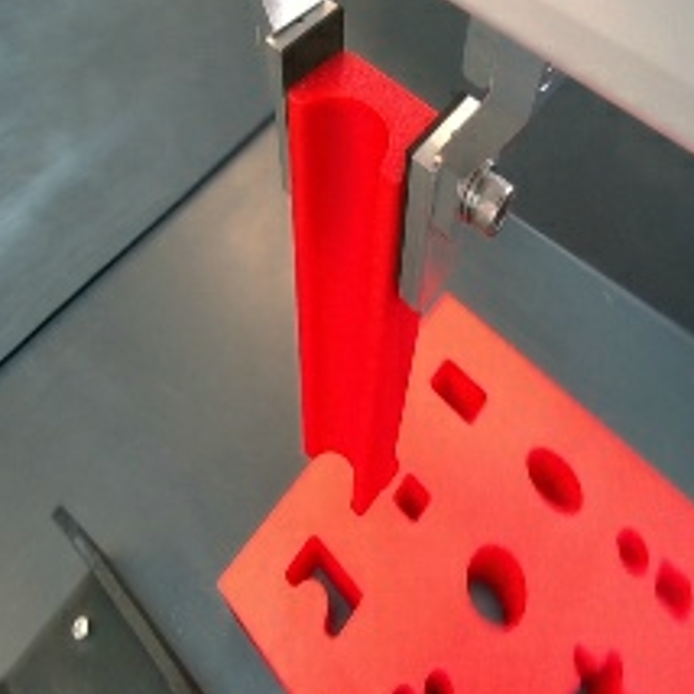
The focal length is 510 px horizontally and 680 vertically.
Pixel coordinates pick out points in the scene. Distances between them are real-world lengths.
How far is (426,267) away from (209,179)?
441mm

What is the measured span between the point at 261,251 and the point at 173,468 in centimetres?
17.4

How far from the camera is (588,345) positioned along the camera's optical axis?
0.43 meters

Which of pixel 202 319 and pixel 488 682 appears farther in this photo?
pixel 202 319

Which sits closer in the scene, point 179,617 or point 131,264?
point 179,617

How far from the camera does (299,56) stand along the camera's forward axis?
0.408 feet

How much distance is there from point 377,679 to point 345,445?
4.92 inches

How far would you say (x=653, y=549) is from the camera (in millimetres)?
310

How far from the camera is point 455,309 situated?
387 mm

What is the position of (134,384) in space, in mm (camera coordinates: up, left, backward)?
(-23, 175, -413)

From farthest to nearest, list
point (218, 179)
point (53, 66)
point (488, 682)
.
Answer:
point (218, 179) > point (53, 66) > point (488, 682)

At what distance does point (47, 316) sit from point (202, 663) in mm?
265

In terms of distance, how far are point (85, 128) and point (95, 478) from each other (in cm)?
24.3

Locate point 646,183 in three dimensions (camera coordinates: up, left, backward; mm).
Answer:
(98, -239, -400)

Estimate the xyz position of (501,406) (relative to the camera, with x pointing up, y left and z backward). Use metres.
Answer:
(-0.031, -0.106, -0.351)

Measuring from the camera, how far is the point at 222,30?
1.732 ft

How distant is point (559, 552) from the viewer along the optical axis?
30.9 cm

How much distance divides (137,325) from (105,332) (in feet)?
0.09

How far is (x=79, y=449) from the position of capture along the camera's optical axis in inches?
15.25

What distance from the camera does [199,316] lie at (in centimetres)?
44.3

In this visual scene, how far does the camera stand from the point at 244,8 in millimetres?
543

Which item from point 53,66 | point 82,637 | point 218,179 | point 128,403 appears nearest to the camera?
point 82,637

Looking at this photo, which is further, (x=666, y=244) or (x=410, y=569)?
(x=666, y=244)
